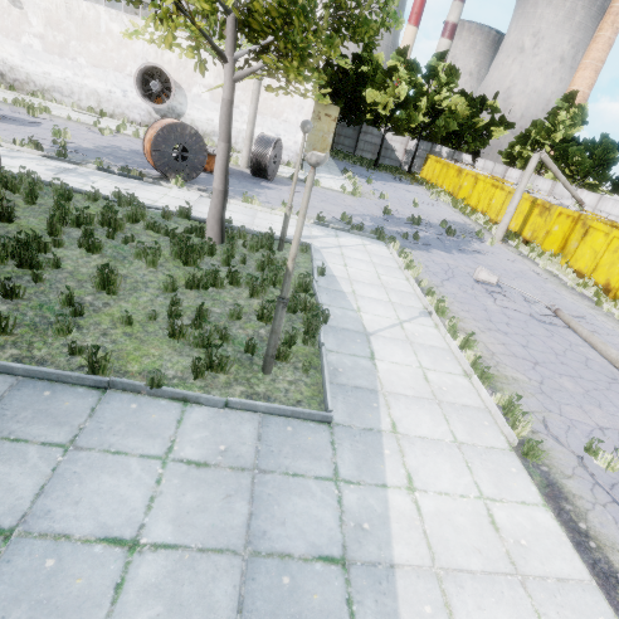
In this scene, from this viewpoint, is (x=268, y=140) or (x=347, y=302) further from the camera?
(x=268, y=140)

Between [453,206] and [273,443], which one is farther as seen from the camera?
[453,206]

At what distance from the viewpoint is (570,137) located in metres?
37.4

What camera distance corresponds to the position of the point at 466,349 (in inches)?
348

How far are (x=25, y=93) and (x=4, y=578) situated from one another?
29395 millimetres

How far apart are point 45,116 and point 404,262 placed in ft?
62.6

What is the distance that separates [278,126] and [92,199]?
55.3 feet

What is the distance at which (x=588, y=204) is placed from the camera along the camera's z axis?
29.2 meters

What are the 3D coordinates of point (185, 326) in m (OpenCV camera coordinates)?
(-1.97, 0.29, 6.58)

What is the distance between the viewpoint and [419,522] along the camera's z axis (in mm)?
4496

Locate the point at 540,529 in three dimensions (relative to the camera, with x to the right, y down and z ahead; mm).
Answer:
(2933, 2787, 4795)

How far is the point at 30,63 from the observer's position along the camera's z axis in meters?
24.2

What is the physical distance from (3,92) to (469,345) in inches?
1124

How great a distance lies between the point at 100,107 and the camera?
25156mm

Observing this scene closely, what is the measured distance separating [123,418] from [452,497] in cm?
422

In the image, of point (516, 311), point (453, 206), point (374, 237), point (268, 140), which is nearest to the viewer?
point (516, 311)

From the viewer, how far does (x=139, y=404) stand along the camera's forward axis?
205 inches

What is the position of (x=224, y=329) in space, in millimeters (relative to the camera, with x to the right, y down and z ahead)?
(-1404, 345, 6830)

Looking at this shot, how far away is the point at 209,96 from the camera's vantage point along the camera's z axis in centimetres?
2495

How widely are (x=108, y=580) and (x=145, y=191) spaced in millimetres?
12604

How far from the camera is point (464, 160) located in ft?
160

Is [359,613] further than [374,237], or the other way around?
[374,237]

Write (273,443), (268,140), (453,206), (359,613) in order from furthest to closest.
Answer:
(453,206), (268,140), (273,443), (359,613)
